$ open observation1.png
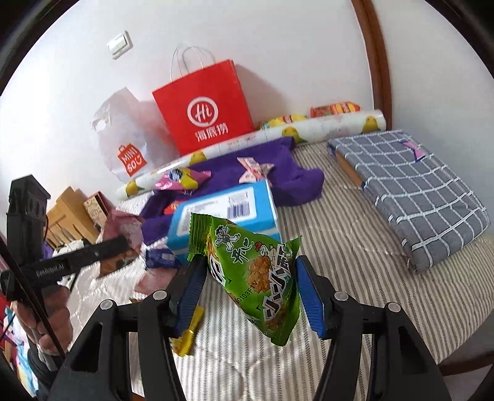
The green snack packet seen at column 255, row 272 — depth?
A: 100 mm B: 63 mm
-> A: 100 mm
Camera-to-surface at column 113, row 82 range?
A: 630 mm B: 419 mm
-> B: 419 mm
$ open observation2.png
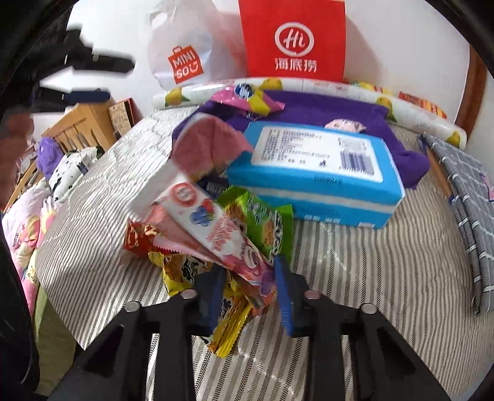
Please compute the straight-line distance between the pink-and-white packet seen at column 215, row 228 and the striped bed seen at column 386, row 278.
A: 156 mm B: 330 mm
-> A: 156 mm
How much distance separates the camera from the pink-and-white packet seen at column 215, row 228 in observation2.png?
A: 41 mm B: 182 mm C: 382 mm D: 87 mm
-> D: 87 mm
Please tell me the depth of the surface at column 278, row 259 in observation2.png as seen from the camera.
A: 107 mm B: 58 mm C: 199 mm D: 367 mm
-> A: 107 mm
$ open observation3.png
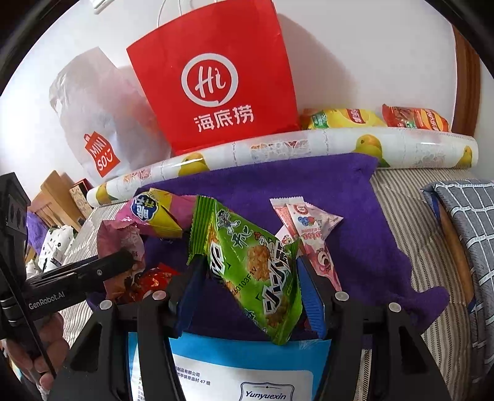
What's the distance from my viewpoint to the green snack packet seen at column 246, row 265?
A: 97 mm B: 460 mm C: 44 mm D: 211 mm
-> A: 97 mm
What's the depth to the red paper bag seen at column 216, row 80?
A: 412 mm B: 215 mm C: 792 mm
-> B: 215 mm
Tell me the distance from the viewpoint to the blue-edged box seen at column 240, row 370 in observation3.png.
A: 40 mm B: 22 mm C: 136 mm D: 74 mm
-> D: 74 mm
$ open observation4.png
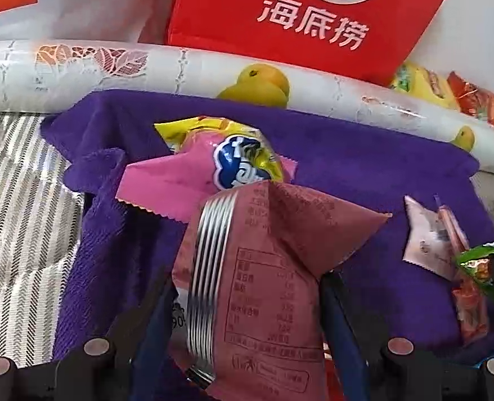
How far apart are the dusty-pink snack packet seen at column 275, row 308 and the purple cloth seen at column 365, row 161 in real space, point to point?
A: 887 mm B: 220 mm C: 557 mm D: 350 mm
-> B: 220 mm
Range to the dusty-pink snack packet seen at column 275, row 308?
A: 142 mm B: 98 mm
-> B: 98 mm
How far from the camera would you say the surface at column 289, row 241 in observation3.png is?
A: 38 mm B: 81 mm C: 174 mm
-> C: 174 mm
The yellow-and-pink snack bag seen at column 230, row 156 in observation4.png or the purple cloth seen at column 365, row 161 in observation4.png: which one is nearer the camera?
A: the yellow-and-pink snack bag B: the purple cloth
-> A: the yellow-and-pink snack bag
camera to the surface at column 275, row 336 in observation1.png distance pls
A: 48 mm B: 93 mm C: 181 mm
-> B: 93 mm
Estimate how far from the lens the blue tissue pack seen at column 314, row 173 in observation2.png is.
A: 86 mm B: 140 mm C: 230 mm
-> B: 140 mm
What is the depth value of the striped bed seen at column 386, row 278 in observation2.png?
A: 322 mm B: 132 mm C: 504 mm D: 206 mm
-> B: 132 mm
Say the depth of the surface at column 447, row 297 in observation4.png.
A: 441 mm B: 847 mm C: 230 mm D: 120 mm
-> C: 230 mm
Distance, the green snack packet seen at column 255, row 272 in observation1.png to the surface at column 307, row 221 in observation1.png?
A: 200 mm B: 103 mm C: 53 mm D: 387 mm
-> A: 200 mm
